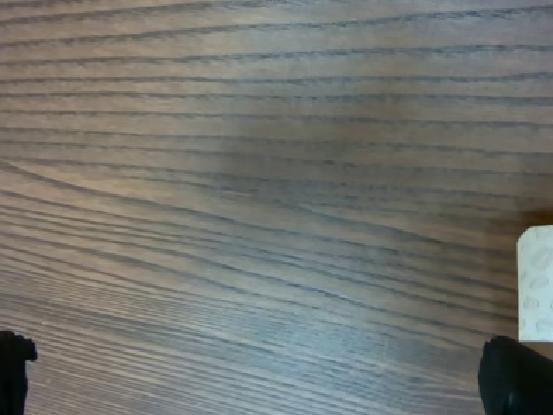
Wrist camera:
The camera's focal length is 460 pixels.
Please report the distance between the lens and the point at (54, 192).
Answer: Around 20.7 centimeters
Which is the closer of the two, the point at (151, 109) or the point at (539, 360)?
Answer: The point at (539, 360)
Which one's nearer, the point at (411, 97) or the point at (270, 346)?
Answer: The point at (411, 97)
